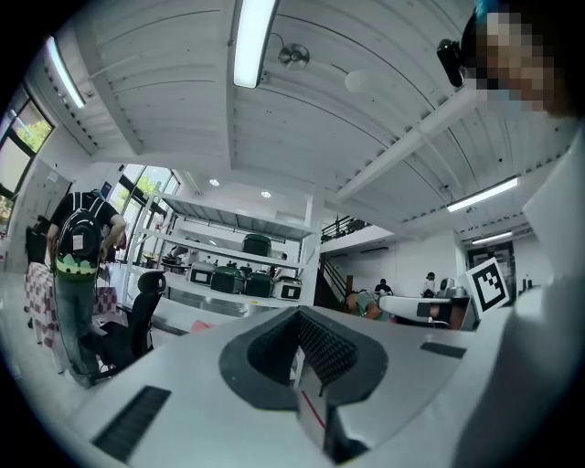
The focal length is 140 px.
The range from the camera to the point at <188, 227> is 19.0 feet.
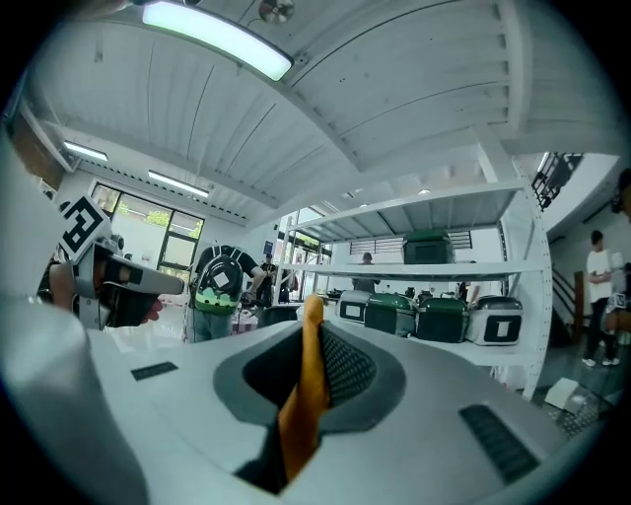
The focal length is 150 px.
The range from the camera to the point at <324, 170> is 6.6 feet.
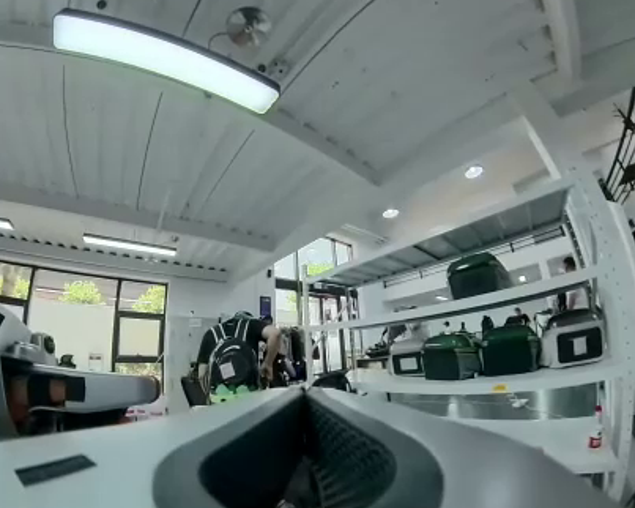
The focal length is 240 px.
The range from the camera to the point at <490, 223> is 3.8 feet.
